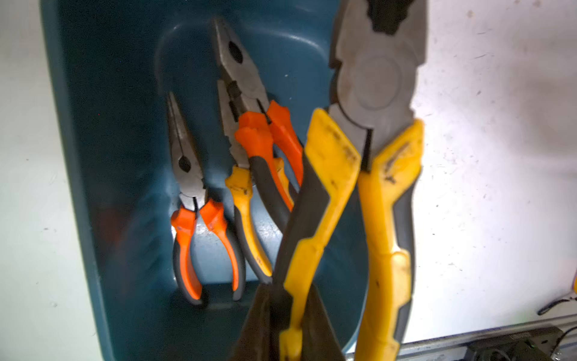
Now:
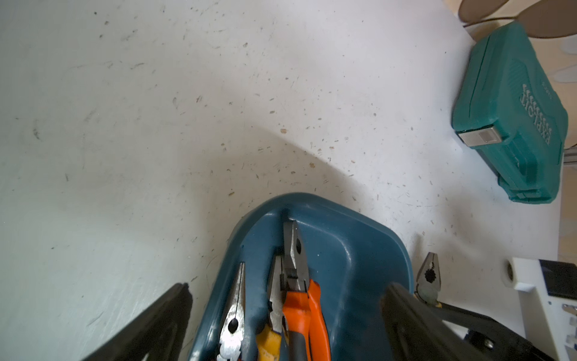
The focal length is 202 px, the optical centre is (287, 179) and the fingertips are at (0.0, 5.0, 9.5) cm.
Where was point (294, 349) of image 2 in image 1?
[257, 176]
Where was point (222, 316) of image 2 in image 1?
[171, 158]
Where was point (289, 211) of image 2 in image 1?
[230, 11]
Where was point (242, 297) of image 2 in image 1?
[185, 132]
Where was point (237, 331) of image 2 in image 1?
[192, 170]
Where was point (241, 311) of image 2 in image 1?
[189, 148]
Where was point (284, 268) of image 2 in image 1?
[229, 90]
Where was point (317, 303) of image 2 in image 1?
[284, 127]
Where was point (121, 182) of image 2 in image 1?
out of view
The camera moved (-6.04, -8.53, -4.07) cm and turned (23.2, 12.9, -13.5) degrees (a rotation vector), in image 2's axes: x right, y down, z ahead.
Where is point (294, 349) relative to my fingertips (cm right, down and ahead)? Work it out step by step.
Same point in image 1: (257, 176)
Lens distortion: small
Without the rotation = (257, 176) rotated by (-23.2, -12.9, 13.5) degrees = (195, 250)
Shift in x = 195 - 294 = -99 px
Pixels from centre = 195 - 287 = -92 px
Depth = (focal length × move right - pixels from centre × move ahead) / shift = (202 × (-6.04) - (-92) × (-4.07)) / (-99) = (-1220.08 - 374.44) / (-99) = -1594.52 / (-99) = 16.1 cm
Right of the camera ≈ 0.6 cm
Down from the camera ≈ 12.7 cm
From the fingertips = (right, down, depth) - fingertips = (0.6, 12.7, 16.1) - (0.0, 5.0, 9.5) = (0.6, 7.7, 6.6) cm
Would closing now pinch that exact spot? no
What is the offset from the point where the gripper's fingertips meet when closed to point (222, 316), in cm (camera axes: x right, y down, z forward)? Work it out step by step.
Same point in image 1: (171, 158)
Lens distortion: small
Without the rotation = (171, 158) rotated by (-23.2, -12.9, 13.5) degrees = (98, 206)
Shift in x = 98 - 222 = -124 px
Pixels from centre = 98 - 287 = -189 px
Depth = (focal length × move right - pixels from centre × move ahead) / shift = (202 × (-6.04) - (-189) × (-4.07)) / (-124) = (-1220.08 - 769.23) / (-124) = -1989.31 / (-124) = 16.0 cm
Right of the camera ≈ -5.2 cm
Down from the camera ≈ 10.2 cm
From the fingertips = (right, down, depth) - fingertips = (-5.2, 10.2, 16.0) - (0.0, 5.0, 9.5) = (-5.2, 5.2, 6.5) cm
Would closing now pinch that exact spot? no
